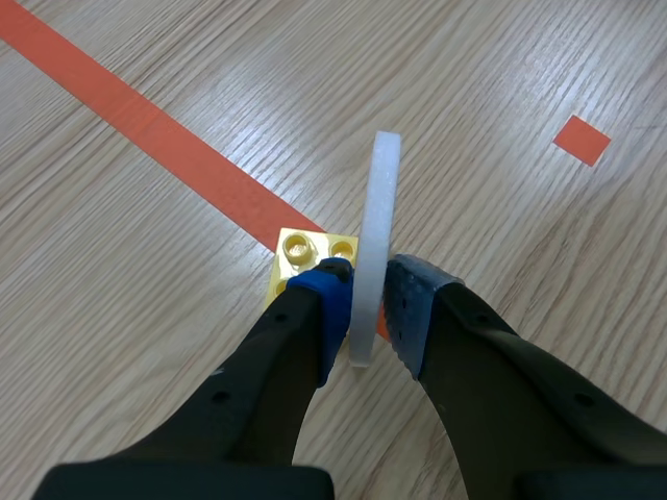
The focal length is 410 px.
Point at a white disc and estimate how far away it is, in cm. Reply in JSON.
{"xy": [383, 177], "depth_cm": 12.3}
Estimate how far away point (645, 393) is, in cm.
15.1
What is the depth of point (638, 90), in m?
0.19
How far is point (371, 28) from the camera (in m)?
0.20
